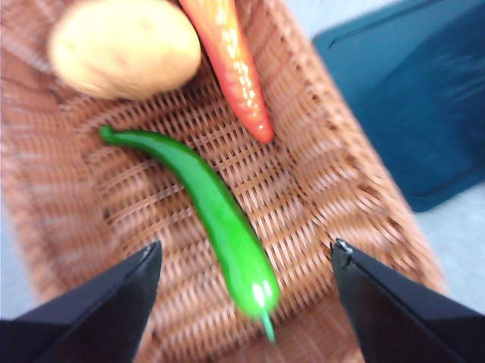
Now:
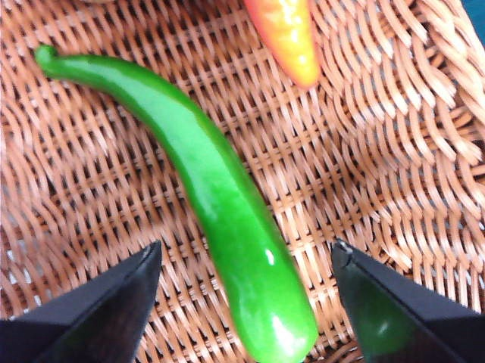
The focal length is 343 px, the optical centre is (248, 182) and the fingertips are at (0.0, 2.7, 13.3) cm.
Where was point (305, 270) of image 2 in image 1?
[273, 258]
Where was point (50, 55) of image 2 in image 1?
[109, 131]
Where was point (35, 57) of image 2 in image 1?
[99, 132]
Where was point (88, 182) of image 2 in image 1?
[129, 208]
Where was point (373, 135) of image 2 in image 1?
[307, 170]
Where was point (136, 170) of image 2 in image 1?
[161, 199]
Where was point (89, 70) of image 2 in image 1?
[134, 139]
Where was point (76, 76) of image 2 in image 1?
[125, 143]
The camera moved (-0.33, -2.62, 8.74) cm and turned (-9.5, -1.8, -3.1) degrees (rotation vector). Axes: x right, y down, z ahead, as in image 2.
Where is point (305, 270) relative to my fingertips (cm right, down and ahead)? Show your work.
Same point in image 1: (273, 258)
Lens distortion: small
With the camera's turn undone = (273, 258) rotated by (9.5, 1.8, 3.1) degrees = (281, 202)
Disparity in y = 202 - 270 = -68 px
Pixels from centre = 202 - 182 = 20 px
Depth = (focal length * move down - pixels from centre * move ahead) / disparity = (343 * (-2.62) - 20 * 8.74) / (-68) = (-898.66 - 174.8) / (-68) = -1073.46 / (-68) = 15.8 cm
Right of the camera = (x - centre x) * depth / focal length = (305 - 248) * 15.8 / 343 = 2.6 cm
Down from the camera = (y - centre y) * depth / focal length = (270 - 182) * 15.8 / 343 = 4.1 cm
Offset = (right, down, depth) - fingertips = (2.6, 4.1, 15.8) - (0.0, 2.7, 13.3) = (2.6, 1.4, 2.5) cm
Would the fingertips close on that exact spot? no
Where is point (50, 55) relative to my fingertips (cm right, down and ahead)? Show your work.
Same point in image 1: (109, 131)
Lens distortion: small
With the camera's turn undone = (109, 131) rotated by (9.5, 1.8, 3.1) degrees = (121, 64)
Disparity in x = 121 - 50 = 71 px
Pixels from centre = 121 - 248 = -127 px
Depth = (focal length * move right - pixels from centre * move ahead) / disparity = (343 * (-0.33) - (-127) * 8.74) / 71 = (-113.19 - (-1109.98)) / 71 = 996.79 / 71 = 14.0 cm
Right of the camera = (x - centre x) * depth / focal length = (50 - 248) * 14.0 / 343 = -8.1 cm
Down from the camera = (y - centre y) * depth / focal length = (55 - 182) * 14.0 / 343 = -5.2 cm
Offset = (right, down, depth) - fingertips = (-8.1, -5.2, 14.0) - (0.0, 2.7, 13.3) = (-8.1, -7.9, 0.7) cm
Would the fingertips close on that exact spot? no
